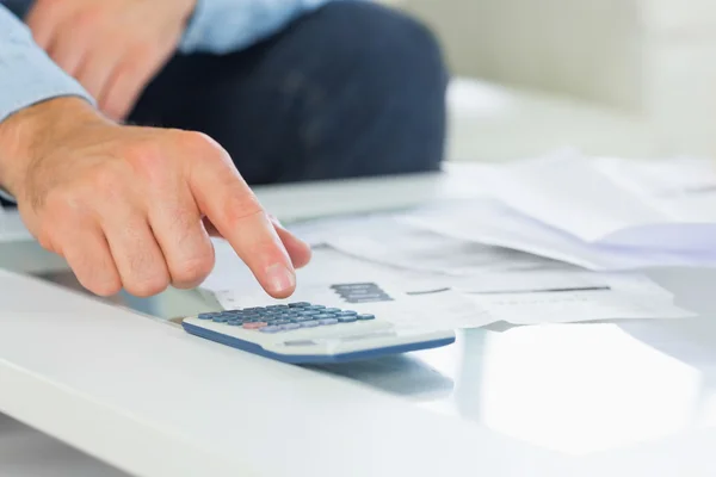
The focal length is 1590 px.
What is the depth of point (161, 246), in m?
0.891
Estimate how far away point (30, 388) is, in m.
0.755
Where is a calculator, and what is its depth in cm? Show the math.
Pixel: (310, 333)
Opposite edges: (181, 323), (454, 340)
Size in pixels = sqrt((454 - 181)^2 + (340 - 323)^2) = 274 px
True size ≈ 13.5 cm
Depth = focal length * true size / size in pixels = 1590 * 13.5 / 274 = 78.3 cm
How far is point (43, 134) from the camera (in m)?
1.041
